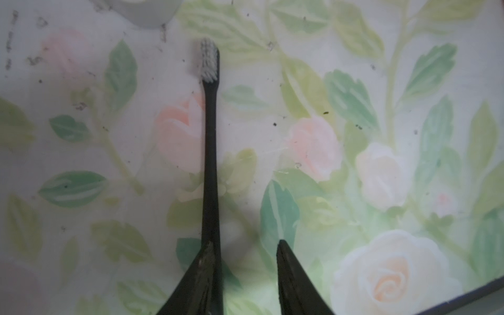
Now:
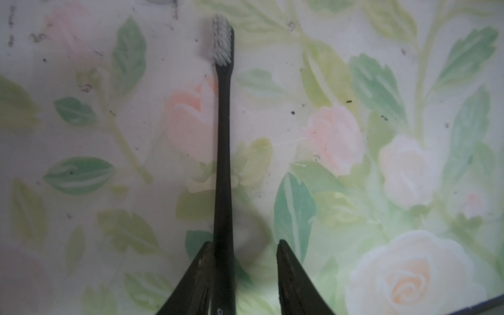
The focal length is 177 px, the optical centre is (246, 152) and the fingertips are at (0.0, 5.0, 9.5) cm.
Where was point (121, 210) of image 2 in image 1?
[114, 221]
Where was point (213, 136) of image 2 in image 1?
[200, 148]
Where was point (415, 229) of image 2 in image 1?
[392, 229]
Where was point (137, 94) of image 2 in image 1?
[129, 111]
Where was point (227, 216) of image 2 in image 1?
[215, 223]
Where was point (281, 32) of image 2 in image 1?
[261, 52]
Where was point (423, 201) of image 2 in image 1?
[398, 202]
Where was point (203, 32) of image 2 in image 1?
[191, 53]
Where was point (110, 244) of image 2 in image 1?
[103, 254]
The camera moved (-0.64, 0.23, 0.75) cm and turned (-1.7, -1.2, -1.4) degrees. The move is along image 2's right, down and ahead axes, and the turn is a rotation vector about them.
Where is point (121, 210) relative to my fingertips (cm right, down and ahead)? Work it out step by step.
Match in image 1: (114, 221)
Lens distortion: small
Corrected for the turn = (114, 221) rotated by (1.7, 1.2, 1.4) degrees = (120, 211)
Shift in x = 120 - 121 = -1 px, too small to triangulate
Depth ~ 10.0 cm
Right of the camera ~ -7.1 cm
Down from the camera ~ 3.1 cm
Offset = (right, down, depth) - fingertips = (-7.1, 3.1, 10.0) - (0.0, 5.0, 9.5) = (-7.1, -1.9, 0.5) cm
Between the fingers? no
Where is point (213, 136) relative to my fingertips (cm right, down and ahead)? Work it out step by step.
Match in image 1: (200, 148)
Lens distortion: small
Corrected for the turn = (200, 148) rotated by (1.7, 1.2, 1.4) degrees = (204, 142)
Shift in x = 204 - 213 = -9 px, too small to triangulate
Depth ~ 10.0 cm
Right of the camera = (x - centre x) * depth / focal length = (213 - 246) * 10.0 / 177 = -1.9 cm
Down from the camera = (y - centre y) * depth / focal length = (136 - 152) * 10.0 / 177 = -0.9 cm
Offset = (right, down, depth) - fingertips = (-1.9, -0.9, 10.0) - (0.0, 5.0, 9.5) = (-1.9, -5.9, 0.5) cm
Between the fingers? no
